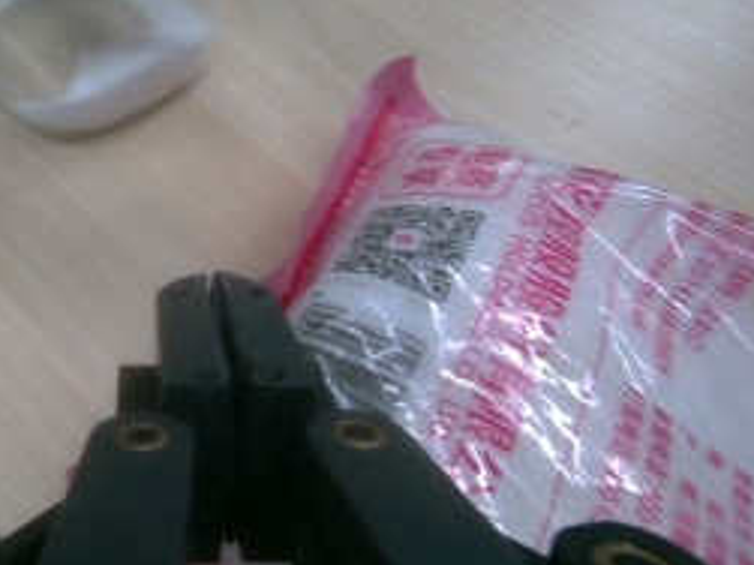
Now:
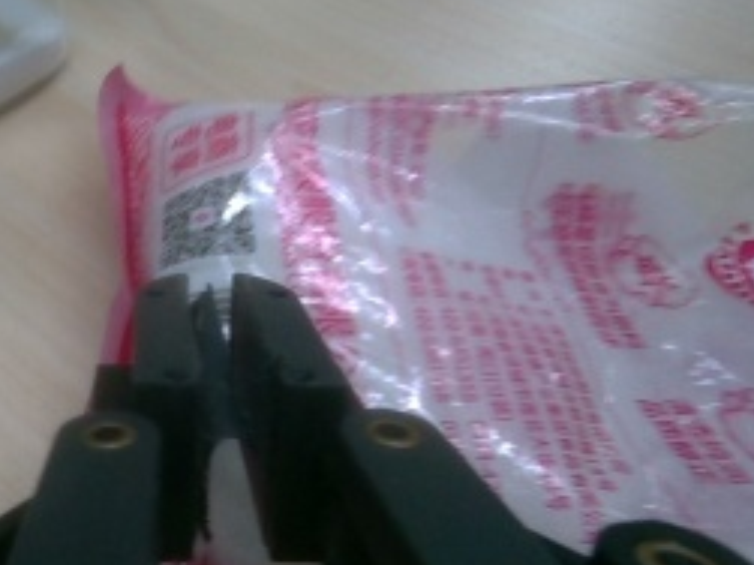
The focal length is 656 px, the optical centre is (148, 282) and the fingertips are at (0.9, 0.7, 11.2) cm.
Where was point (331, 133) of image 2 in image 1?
[616, 221]
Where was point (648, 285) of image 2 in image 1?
out of view
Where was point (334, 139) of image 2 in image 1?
[616, 230]
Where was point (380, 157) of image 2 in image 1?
[662, 280]
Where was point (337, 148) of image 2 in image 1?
[613, 243]
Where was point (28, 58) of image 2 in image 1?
[172, 62]
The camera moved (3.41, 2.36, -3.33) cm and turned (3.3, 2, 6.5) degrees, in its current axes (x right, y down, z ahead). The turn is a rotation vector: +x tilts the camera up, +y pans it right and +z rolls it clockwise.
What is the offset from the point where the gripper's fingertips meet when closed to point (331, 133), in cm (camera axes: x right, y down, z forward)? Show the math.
Same point in image 1: (616, 221)
Lens distortion: small
Corrected for the turn = (616, 221) rotated by (-3.3, -2, -6.5) degrees = (572, 210)
Disparity in x = 572 - 331 = 241 px
Pixels from centre = 572 - 148 = 424 px
Depth = (focal length · move right - pixels from centre · move ahead) / disparity = (656 · 3.41 - 424 · (-3.33)) / 241 = (2236.96 - (-1411.92)) / 241 = 3648.88 / 241 = 15.1 cm
Right of the camera = (x - centre x) · depth / focal length = (331 - 148) · 15.1 / 656 = 4.2 cm
Down from the camera = (y - centre y) · depth / focal length = (133 - 282) · 15.1 / 656 = -3.4 cm
From the fingertips = (right, down, depth) - fingertips = (4.2, -3.4, 15.1) - (0.9, 0.7, 11.2) = (3.3, -4.1, 3.9) cm
Would closing now pinch that exact spot? no
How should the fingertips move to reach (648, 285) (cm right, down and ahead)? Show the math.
Same point in image 1: out of view, so can't triangulate
Depth by eye ≈ 14.5 cm
Right of the camera ≈ 11.2 cm
Down from the camera ≈ 0.1 cm
From the fingertips = (right, down, depth) - fingertips = (11.2, 0.1, 14.5) - (0.9, 0.7, 11.2) = (10.3, -0.6, 3.3) cm
Would closing now pinch that exact spot? no
